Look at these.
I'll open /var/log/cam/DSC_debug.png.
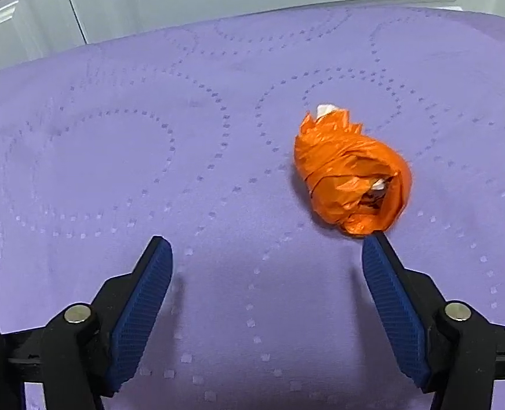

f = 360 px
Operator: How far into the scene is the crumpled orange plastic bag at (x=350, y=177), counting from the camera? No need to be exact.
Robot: about 13cm
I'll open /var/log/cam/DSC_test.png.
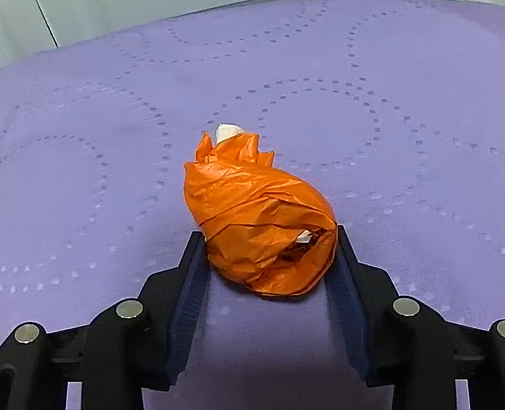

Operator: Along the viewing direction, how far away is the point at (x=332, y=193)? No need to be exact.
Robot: about 14cm
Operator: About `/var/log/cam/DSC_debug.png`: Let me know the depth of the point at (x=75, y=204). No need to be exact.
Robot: about 18cm
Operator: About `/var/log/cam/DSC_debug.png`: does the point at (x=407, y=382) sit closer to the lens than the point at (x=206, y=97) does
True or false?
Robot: true
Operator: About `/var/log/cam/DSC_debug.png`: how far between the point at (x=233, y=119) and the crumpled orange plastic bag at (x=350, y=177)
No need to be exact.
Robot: about 10cm
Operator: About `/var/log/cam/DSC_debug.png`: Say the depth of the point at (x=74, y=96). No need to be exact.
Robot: about 24cm
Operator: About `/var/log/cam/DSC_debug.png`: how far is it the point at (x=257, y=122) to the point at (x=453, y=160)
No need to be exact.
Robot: about 11cm
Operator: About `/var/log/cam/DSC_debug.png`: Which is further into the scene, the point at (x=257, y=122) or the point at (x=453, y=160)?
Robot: the point at (x=257, y=122)
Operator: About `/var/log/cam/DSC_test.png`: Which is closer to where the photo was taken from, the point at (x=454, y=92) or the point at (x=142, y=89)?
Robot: the point at (x=454, y=92)
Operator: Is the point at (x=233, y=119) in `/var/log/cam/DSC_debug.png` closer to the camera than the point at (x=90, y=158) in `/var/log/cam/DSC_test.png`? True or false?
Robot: false
